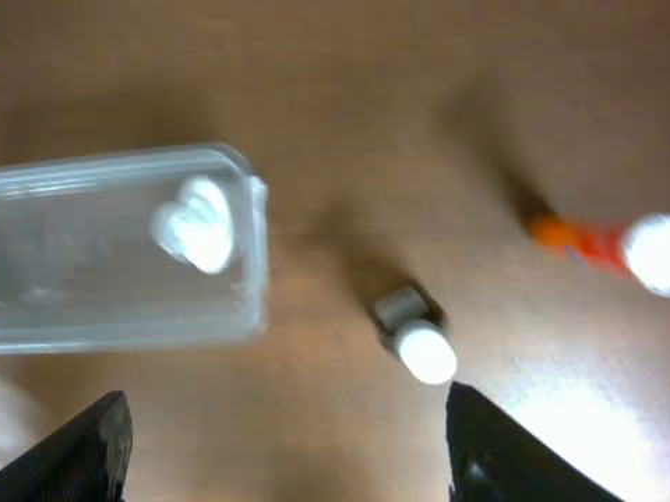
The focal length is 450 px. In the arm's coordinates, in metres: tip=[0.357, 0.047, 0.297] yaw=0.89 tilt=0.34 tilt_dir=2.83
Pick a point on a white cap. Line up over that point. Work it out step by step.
White cap: pixel (425, 350)
Going straight down, the gripper lands at: (317, 251)
Error right in the image ≈ 0.072 m
Error up in the image ≈ -0.049 m
Image right, in the arm's axes = (cos(yaw), sin(yaw)) = (cos(0.89), sin(0.89)) = (0.629, 0.777)
Image up, in the arm's axes = (-sin(yaw), cos(yaw)) = (-0.777, 0.629)
Move = error right * image right + error up * image up = 0.072 * (0.629, 0.777) + (-0.049) * (-0.777, 0.629) = (0.083, 0.025) m
Goal = tip + move = (0.357, 0.047) + (0.083, 0.025) = (0.440, 0.072) m
Distance to move = sqrt(0.083^2 + 0.025^2) = 0.087 m
Already lined up (within 0.02 m)? 0.087 >= 0.02, so no
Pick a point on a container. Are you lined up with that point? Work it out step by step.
Container: pixel (77, 255)
Going straight down, the gripper lands at: (317, 251)
Error right in the image ≈ -0.228 m
Error up in the image ≈ -0.010 m
Image right, in the arm's axes = (cos(yaw), sin(yaw)) = (cos(0.89), sin(0.89)) = (0.629, 0.777)
Image up, in the arm's axes = (-sin(yaw), cos(yaw)) = (-0.777, 0.629)
Move = error right * image right + error up * image up = -0.228 * (0.629, 0.777) + (-0.010) * (-0.777, 0.629) = (-0.136, -0.183) m
Goal = tip + move = (0.357, 0.047) + (-0.136, -0.183) = (0.221, -0.136) m
Distance to move = sqrt((-0.136)^2 + (-0.183)^2) = 0.228 m
Lined up (within 0.02 m)? 0.228 >= 0.02, so no
